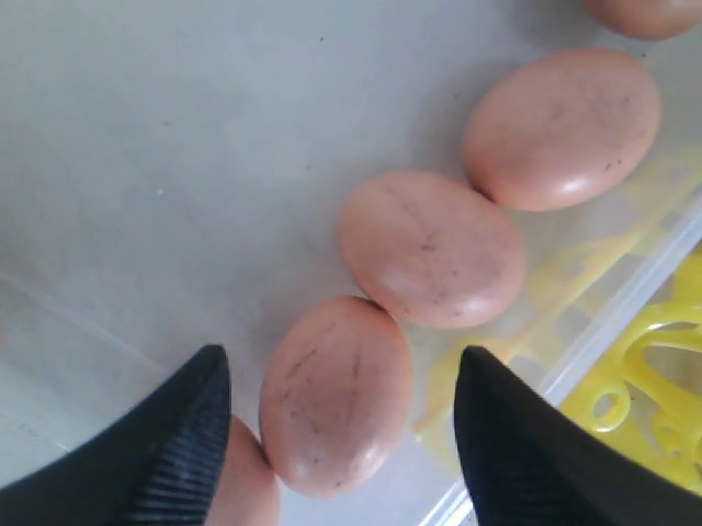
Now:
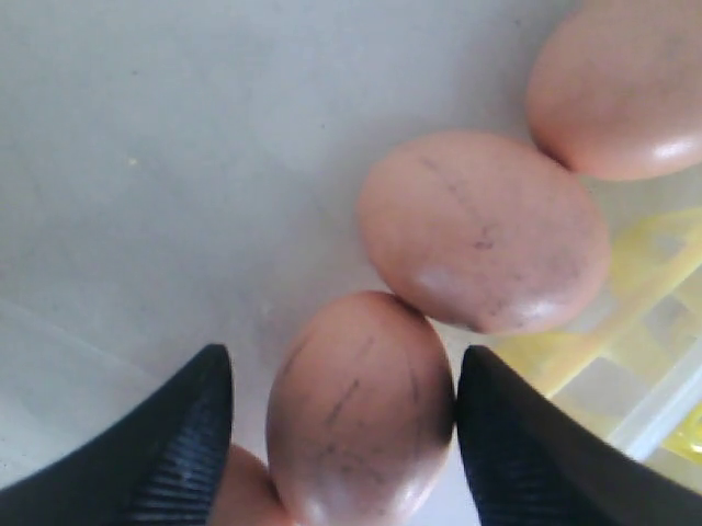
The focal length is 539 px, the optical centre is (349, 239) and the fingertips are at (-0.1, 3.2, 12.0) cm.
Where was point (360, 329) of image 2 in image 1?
[339, 326]
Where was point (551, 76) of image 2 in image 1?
[477, 132]
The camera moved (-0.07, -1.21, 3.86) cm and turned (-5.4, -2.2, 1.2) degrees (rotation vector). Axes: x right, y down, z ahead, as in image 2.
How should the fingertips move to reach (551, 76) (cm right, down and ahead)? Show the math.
Same point in image 1: (477, 132)
Lens distortion: small
With the camera's turn undone = (477, 132) rotated by (5.4, 2.2, -1.2) degrees = (500, 74)
Shift in x = 500 - 551 = -51 px
Pixels from centre = 500 - 349 = 151 px
Depth = (focal length · move right - pixels from centre · move ahead) / shift = (539 · (-0.07) - 151 · 3.86) / (-51) = (-37.73 - 582.86) / (-51) = -620.59 / (-51) = 12.2 cm
Right of the camera = (x - centre x) · depth / focal length = (551 - 349) · 12.2 / 539 = 4.6 cm
Down from the camera = (y - centre y) · depth / focal length = (76 - 239) · 12.2 / 539 = -3.7 cm
From the fingertips = (right, down, depth) - fingertips = (4.6, -3.7, 12.2) - (-0.1, 3.2, 12.0) = (4.7, -6.9, 0.2) cm
Would the fingertips close on that exact spot? no
